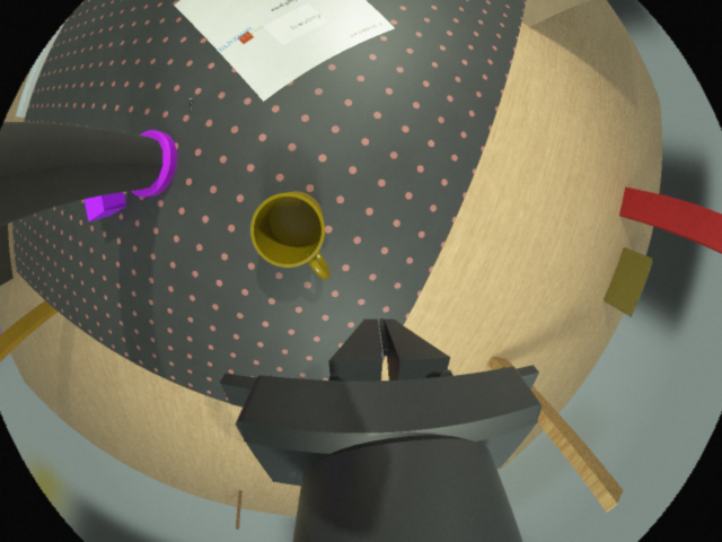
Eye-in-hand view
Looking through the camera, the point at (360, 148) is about 26.8 cm away.
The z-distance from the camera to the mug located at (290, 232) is 28.5 cm.
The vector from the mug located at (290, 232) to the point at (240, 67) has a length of 23.6 cm.
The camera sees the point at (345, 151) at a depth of 26.7 cm.
